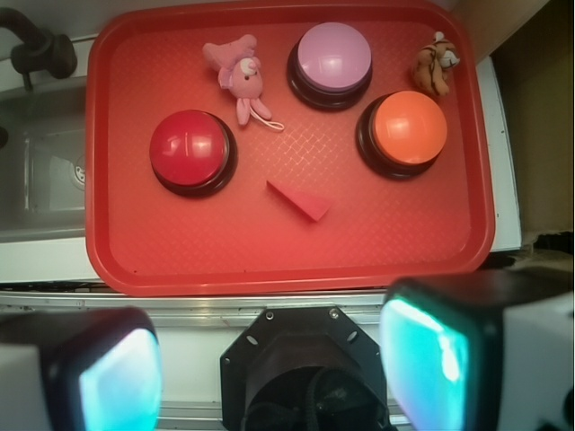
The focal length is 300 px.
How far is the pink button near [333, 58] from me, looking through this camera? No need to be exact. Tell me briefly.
From where the picture was taken, the pink button near [333, 58] is about 0.28 m away.
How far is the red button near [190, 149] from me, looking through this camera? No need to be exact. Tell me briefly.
From where the picture was taken, the red button near [190, 149] is about 0.27 m away.
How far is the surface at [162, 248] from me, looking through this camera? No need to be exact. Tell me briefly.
From where the picture was taken, the surface at [162, 248] is about 0.30 m away.
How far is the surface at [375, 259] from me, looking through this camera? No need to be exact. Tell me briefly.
From where the picture was taken, the surface at [375, 259] is about 0.30 m away.
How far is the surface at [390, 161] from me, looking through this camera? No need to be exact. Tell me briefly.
From where the picture was taken, the surface at [390, 161] is about 0.28 m away.
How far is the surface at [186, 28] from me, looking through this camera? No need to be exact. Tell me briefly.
From where the picture was taken, the surface at [186, 28] is about 0.31 m away.
